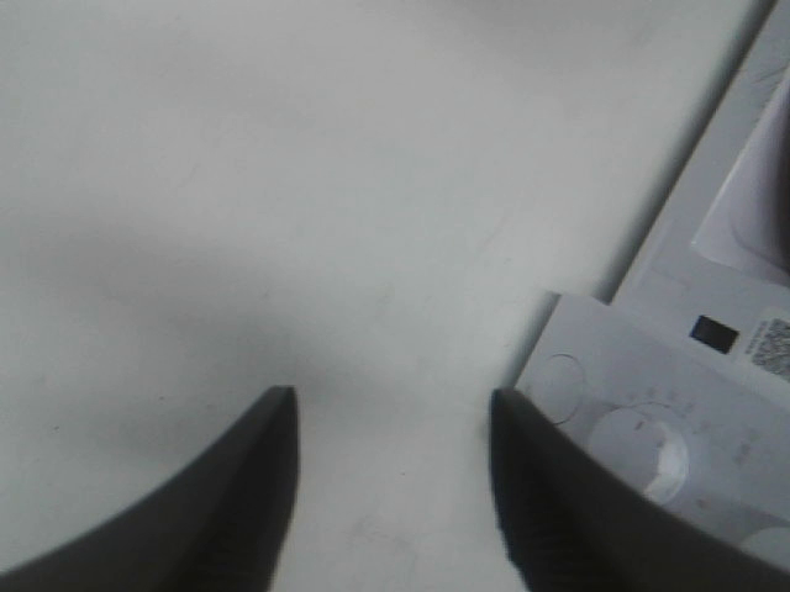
The axial distance from the jaws to the round button at (558, 385) is 183 millimetres.
To bring the tool in line with the round button at (558, 385), nudge it right.
